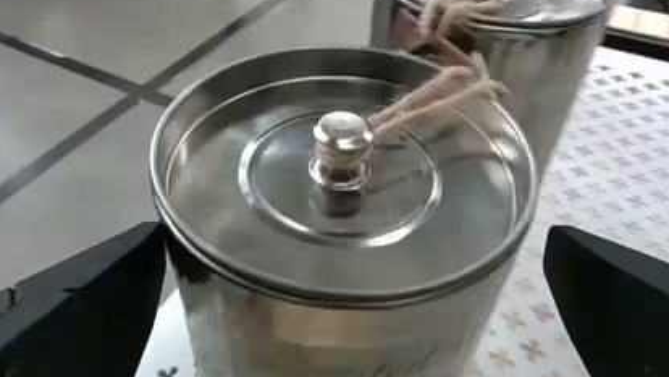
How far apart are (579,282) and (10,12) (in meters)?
2.94

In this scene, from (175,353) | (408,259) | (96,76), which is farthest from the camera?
(96,76)

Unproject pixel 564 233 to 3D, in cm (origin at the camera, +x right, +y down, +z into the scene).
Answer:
(4.5, 0.9, 10.4)

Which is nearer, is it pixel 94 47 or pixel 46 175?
pixel 46 175

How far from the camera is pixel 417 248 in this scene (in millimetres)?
91

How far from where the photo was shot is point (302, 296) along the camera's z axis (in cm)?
8.4

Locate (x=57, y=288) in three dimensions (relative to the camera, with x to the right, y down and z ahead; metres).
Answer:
(-0.040, 0.015, 0.074)

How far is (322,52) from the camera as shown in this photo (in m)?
0.12

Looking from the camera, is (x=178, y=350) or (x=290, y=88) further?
(x=178, y=350)

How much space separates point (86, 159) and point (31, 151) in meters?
0.21

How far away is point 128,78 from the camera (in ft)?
6.67

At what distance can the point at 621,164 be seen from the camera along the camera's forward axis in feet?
0.78

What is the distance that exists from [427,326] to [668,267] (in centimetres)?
4.0

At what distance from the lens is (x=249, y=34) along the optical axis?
2.33 meters

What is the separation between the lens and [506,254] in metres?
0.09

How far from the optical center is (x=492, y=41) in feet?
0.47

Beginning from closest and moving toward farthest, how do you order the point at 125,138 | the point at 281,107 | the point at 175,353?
the point at 281,107
the point at 175,353
the point at 125,138

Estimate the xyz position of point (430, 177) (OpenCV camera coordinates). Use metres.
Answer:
(0.019, -0.002, 0.104)

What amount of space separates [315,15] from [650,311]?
2.55 meters

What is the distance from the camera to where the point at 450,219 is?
0.314 ft

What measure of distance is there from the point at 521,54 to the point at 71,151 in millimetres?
1851

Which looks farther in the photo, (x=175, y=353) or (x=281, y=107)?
(x=175, y=353)

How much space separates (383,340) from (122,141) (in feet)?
6.07
